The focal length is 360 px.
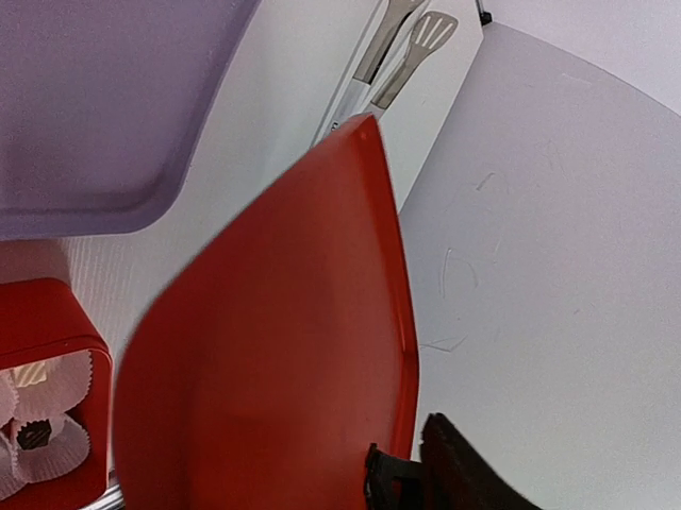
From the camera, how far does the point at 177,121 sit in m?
0.189

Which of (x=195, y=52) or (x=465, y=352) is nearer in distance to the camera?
(x=195, y=52)

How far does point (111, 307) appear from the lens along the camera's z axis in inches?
8.57

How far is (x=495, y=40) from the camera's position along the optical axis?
22.38 inches

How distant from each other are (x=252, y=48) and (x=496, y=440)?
76.1cm

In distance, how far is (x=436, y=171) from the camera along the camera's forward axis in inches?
25.44

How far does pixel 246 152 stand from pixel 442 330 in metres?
0.538

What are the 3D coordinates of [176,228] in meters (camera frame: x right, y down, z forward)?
(-0.107, -0.014, 0.237)

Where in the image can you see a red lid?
(278, 352)

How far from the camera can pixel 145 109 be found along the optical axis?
0.168 meters

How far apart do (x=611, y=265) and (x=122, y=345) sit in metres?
0.706

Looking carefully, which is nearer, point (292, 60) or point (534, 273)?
point (292, 60)

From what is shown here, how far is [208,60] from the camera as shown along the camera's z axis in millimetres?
181

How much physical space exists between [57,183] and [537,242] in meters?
0.660

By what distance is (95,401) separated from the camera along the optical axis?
0.184 m

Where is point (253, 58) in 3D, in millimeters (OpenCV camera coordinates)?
(-50, -124, 210)

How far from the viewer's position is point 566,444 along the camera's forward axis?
0.540 meters

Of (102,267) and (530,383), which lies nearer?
(102,267)
